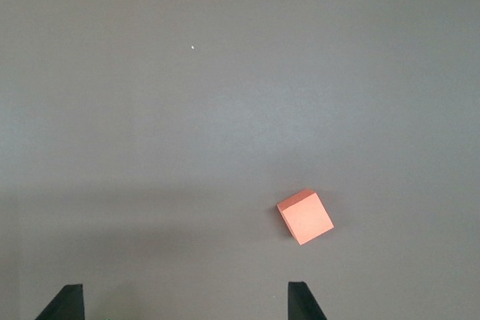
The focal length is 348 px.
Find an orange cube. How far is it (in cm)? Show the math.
Pixel: (306, 217)
Edges: (293, 194), (316, 237)
Size in pixels = sqrt((316 - 293)**2 + (237 - 194)**2) = 49 px
Physical size ~ 7.8 cm
Distance = focal length * physical size / size in pixels = 348 * 7.8 / 49 = 55.4 cm
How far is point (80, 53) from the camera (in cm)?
58.8
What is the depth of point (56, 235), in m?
0.604
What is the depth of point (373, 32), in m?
0.577
